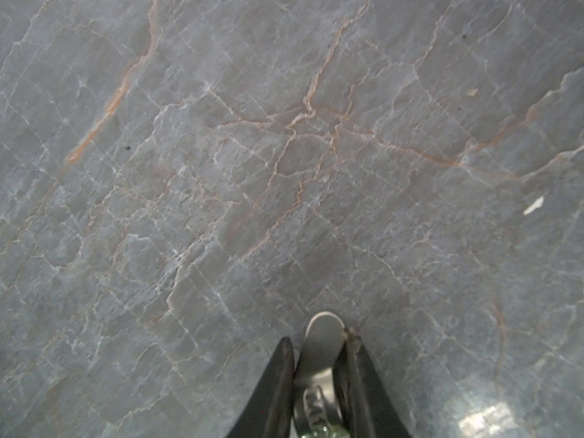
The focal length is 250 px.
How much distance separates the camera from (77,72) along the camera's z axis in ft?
0.494

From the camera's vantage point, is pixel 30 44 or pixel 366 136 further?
pixel 30 44

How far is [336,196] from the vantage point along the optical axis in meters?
0.102

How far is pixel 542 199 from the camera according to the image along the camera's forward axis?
0.080 metres

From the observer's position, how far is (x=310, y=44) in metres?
0.110

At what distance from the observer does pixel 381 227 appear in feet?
0.316

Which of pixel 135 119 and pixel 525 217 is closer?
pixel 525 217

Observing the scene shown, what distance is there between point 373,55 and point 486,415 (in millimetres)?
137

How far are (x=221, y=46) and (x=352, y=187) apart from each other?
94 millimetres

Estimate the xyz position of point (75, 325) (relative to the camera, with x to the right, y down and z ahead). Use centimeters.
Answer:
(-10.6, 4.9, 13.9)

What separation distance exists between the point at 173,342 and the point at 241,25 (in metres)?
0.144

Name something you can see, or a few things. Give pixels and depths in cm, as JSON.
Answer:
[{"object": "silver nut", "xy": [322, 329], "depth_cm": 9.8}]

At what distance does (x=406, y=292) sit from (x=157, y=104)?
14.5 centimetres

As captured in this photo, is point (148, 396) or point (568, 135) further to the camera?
point (148, 396)

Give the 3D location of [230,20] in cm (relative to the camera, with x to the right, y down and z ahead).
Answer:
(-3.0, -9.2, 12.4)

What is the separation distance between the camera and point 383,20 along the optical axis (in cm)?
10.1

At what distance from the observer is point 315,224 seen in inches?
4.11

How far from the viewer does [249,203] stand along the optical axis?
114 millimetres
